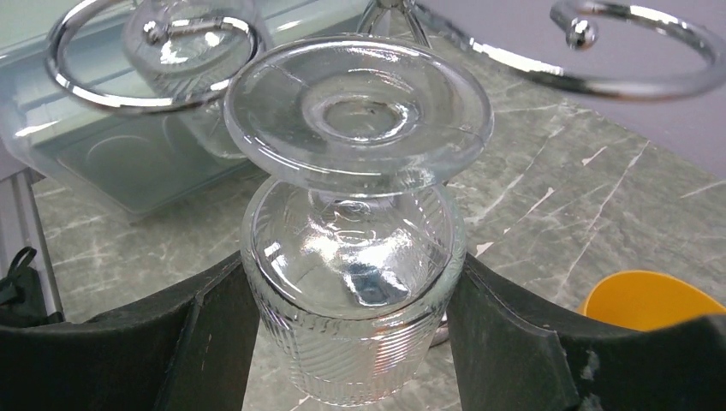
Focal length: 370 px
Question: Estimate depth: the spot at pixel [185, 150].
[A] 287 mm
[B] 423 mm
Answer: B

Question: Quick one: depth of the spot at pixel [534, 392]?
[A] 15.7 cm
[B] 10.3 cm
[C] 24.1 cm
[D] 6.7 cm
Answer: D

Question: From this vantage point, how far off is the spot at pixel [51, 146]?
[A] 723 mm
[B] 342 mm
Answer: B

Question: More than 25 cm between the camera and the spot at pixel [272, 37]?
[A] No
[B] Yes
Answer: B

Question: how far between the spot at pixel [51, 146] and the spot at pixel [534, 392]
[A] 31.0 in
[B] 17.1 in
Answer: B

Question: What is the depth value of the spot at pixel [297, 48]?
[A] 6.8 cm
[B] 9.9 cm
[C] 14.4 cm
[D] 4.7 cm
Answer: B

